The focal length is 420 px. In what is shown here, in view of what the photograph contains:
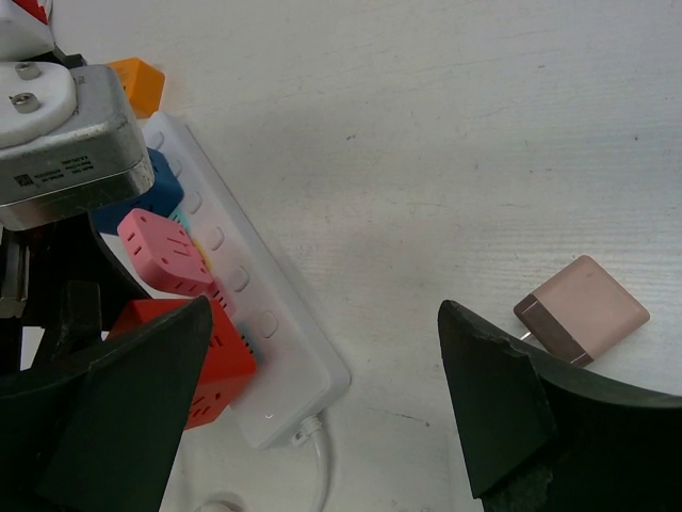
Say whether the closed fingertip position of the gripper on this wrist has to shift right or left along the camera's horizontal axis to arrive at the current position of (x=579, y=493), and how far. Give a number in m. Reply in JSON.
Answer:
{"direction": "right", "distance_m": 0.044}

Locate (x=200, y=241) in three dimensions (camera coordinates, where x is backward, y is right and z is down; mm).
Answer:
(-323, -109, -16)

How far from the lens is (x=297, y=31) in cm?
34.9

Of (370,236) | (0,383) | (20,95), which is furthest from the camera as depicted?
(370,236)

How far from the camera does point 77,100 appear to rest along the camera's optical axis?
109 millimetres

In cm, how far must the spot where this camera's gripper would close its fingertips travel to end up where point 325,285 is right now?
14.8

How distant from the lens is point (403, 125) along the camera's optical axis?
0.286m

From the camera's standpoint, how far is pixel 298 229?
0.316 meters

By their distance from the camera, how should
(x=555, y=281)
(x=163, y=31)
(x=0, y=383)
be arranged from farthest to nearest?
(x=163, y=31) > (x=555, y=281) > (x=0, y=383)

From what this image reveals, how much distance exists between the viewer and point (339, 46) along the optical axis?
0.324 m

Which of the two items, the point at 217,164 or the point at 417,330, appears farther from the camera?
the point at 217,164

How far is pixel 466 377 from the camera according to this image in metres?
0.118

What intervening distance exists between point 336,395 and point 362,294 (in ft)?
0.221

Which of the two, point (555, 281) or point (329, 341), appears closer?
point (555, 281)

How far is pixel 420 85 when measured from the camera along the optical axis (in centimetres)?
28.4

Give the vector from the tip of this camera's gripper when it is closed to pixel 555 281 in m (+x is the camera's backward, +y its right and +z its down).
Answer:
(-0.053, 0.111, -0.007)

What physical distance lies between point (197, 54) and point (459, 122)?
288 millimetres

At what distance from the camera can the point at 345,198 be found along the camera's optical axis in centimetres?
30.0

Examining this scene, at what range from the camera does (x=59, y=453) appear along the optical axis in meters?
0.070

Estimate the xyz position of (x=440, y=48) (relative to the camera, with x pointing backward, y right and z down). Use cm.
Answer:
(-28.0, 6.7, -14.5)

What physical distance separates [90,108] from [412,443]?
0.232 metres

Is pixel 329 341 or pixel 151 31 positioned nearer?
pixel 329 341

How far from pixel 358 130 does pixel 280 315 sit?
143 mm

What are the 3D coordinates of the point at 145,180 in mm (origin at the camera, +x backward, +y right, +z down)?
(-122, -58, -24)

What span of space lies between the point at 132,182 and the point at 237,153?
254 mm

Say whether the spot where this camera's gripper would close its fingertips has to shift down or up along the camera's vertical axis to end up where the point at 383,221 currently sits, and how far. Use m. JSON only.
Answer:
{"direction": "up", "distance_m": 0.044}

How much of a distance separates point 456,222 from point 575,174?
0.228ft
